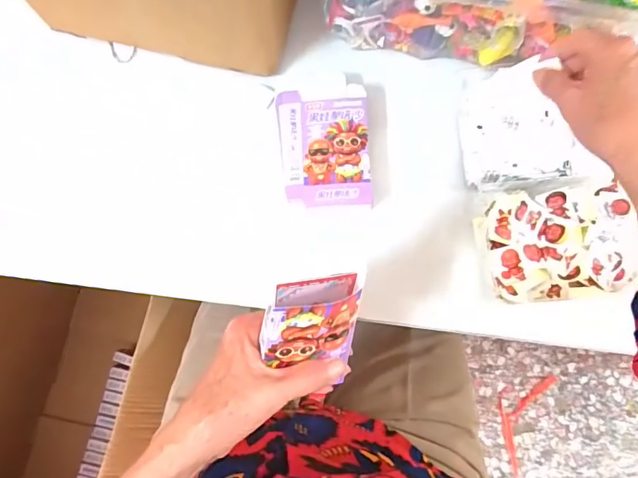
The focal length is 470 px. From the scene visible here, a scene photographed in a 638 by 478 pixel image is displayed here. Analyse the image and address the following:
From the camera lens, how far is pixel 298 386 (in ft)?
0.991

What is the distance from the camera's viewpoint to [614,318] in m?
0.382

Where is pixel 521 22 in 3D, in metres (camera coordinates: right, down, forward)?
(0.182, -0.194, 0.420)

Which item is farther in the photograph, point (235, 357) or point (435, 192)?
point (435, 192)

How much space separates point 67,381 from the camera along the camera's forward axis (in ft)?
3.357

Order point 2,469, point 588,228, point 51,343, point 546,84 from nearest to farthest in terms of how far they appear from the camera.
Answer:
point 546,84, point 588,228, point 2,469, point 51,343

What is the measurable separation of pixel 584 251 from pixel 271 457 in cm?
33.5

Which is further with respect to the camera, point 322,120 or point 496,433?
point 496,433

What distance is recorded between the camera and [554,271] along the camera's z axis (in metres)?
0.425

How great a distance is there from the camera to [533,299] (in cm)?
42.2

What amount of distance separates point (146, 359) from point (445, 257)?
1.354 ft

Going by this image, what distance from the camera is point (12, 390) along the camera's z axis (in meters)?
0.855

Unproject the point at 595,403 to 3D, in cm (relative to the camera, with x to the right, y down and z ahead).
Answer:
(63.3, 37.7, 107.3)

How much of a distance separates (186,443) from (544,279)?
0.330 meters

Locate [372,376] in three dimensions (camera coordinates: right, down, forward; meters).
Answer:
(0.065, 0.166, 0.568)

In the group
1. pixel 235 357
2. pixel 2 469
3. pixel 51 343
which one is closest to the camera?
pixel 235 357

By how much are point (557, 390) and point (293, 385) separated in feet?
3.298

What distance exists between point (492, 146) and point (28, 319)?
0.847 m

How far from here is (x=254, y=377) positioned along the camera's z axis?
0.975 ft

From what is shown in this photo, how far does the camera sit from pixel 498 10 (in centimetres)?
41.3

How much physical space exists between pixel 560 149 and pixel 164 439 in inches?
16.82

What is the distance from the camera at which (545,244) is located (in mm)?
432

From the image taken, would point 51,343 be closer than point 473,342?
Yes
